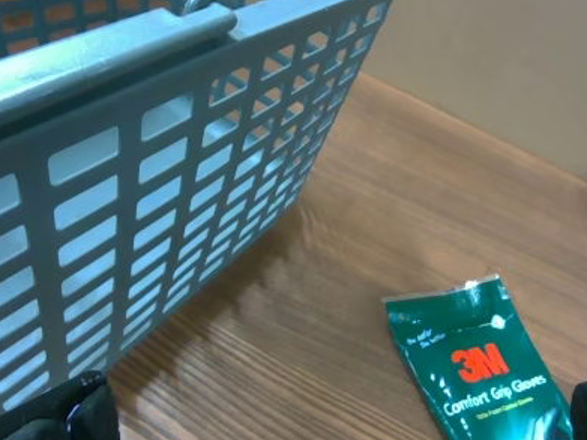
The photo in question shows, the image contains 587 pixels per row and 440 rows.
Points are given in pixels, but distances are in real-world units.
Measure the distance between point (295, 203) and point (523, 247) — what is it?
0.278 metres

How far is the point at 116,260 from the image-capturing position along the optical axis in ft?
0.771

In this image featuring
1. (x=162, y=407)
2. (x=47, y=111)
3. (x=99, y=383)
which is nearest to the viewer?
(x=99, y=383)

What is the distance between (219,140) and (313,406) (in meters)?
0.229

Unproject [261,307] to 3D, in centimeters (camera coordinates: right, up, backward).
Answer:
(-2.6, -7.4, -42.1)

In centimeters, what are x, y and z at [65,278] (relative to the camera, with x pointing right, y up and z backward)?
(-9.1, -2.4, -20.6)

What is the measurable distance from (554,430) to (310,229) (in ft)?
0.936

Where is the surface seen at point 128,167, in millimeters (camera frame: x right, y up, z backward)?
(-60, 19, -187)

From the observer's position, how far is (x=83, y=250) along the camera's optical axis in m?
0.208

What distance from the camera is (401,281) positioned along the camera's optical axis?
476mm

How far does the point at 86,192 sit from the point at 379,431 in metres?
0.285

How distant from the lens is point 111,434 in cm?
10.0

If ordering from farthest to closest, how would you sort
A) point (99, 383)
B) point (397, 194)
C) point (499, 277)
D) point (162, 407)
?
point (397, 194) > point (499, 277) > point (162, 407) > point (99, 383)

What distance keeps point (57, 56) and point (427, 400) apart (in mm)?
360

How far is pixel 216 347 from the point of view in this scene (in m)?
0.386

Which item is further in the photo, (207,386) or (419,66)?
(419,66)

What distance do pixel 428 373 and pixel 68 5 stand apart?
1.444ft

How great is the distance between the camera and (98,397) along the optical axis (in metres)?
0.094

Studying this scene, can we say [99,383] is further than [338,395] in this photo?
No

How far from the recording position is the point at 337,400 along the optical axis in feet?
1.234

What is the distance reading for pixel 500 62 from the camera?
0.653 metres

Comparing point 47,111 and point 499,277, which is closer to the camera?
point 47,111

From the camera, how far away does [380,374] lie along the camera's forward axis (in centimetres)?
39.9
